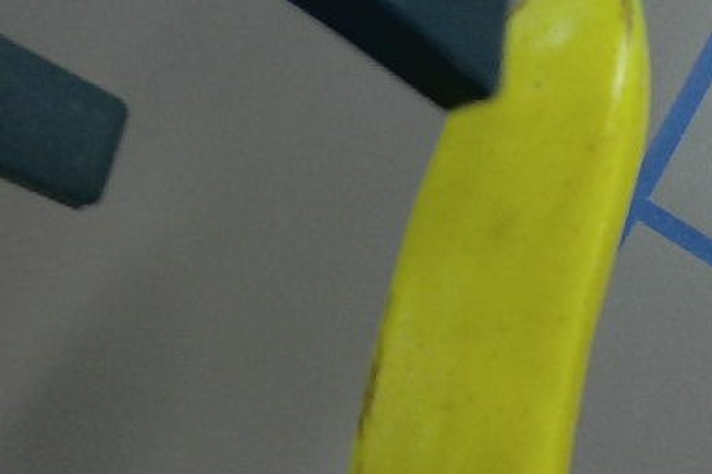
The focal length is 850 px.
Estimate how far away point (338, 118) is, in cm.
36.5
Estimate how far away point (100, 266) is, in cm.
34.5
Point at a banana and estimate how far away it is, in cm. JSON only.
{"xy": [471, 404], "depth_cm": 11.8}
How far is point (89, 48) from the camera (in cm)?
37.0
